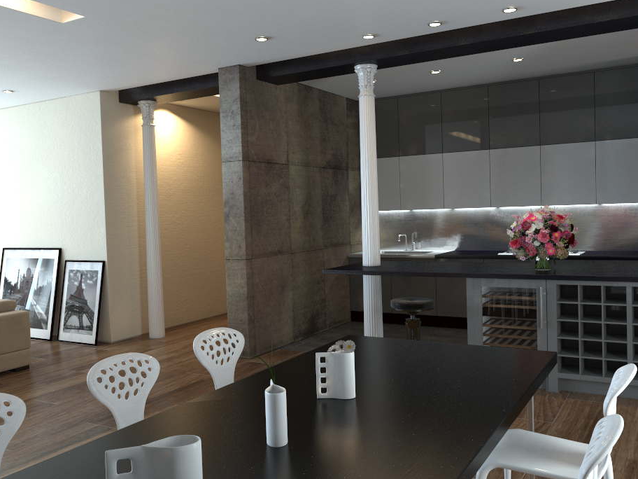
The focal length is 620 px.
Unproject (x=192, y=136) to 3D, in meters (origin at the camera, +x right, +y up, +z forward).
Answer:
(-1.78, 1.45, 8.65)

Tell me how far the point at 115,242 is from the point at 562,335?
5.09 meters

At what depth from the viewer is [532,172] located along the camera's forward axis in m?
7.47

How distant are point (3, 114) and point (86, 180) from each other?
1.84 meters

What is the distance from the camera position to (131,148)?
7675 millimetres

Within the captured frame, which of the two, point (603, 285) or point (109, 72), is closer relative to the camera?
point (603, 285)

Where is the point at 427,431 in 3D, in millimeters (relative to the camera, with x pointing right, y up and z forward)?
(367, -652, 2118)

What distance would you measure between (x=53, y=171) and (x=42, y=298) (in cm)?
161

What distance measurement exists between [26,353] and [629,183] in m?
6.67

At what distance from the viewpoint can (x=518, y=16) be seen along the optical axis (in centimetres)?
498

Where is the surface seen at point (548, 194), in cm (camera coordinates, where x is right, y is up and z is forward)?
(272, 54, 739)

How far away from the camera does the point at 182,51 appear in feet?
18.6

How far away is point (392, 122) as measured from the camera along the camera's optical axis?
27.3ft

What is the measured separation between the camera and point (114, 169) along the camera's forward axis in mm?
7443

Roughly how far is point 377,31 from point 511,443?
12.1 ft

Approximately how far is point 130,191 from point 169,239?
910mm

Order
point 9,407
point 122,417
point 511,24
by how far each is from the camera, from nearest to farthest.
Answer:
point 9,407 → point 122,417 → point 511,24

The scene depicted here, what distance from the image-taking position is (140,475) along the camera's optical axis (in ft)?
5.26

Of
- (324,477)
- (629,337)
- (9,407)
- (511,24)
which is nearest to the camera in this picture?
(324,477)

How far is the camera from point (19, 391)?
543 cm

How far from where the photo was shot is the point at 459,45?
5422 mm

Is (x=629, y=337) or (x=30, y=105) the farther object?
(x=30, y=105)
